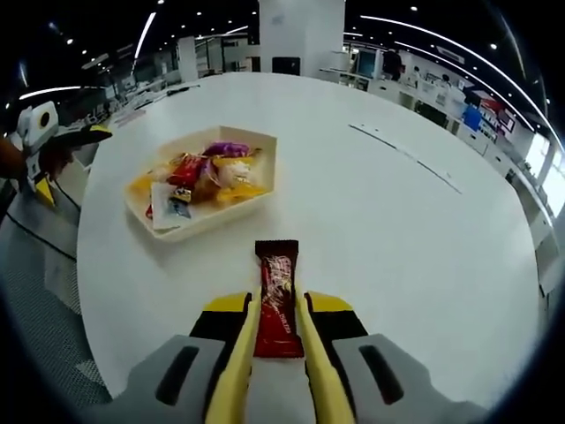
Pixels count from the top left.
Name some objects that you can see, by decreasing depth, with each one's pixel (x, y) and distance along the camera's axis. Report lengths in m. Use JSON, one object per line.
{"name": "purple candy packet", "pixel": [225, 148], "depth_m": 0.247}
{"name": "red candy packet", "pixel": [187, 173], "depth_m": 0.198}
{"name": "white tray", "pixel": [206, 218], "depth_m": 0.155}

